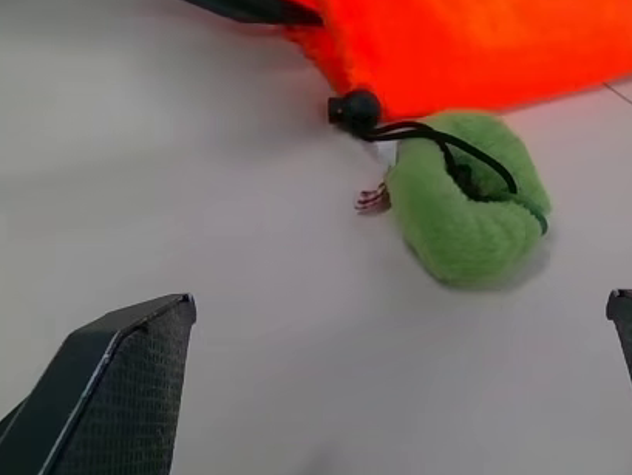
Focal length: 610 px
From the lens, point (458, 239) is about 18.7 centimetres away.
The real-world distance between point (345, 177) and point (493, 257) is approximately 6.5 centimetres.
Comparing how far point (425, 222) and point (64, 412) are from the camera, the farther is point (425, 222).
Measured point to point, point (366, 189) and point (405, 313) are 5.6 centimetres apart.
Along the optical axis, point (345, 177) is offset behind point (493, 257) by 3.8 centimetres.
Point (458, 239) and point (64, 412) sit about 14.3 centimetres from each other.
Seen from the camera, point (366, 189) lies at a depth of 22.4 centimetres.
